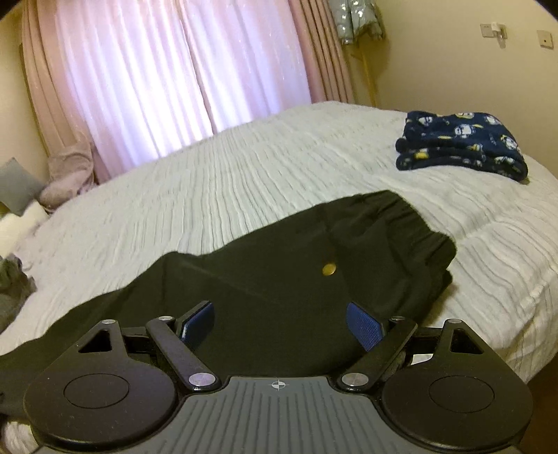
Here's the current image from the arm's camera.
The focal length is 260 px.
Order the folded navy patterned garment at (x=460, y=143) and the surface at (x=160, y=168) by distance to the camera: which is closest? the folded navy patterned garment at (x=460, y=143)
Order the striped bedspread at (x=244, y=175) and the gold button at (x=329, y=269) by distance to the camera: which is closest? the gold button
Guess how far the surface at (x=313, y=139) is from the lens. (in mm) 835 mm
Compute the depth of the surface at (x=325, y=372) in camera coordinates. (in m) 0.192 m
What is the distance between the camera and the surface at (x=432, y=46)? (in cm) 117.4 cm
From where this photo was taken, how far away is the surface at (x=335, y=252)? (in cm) 28.3 cm
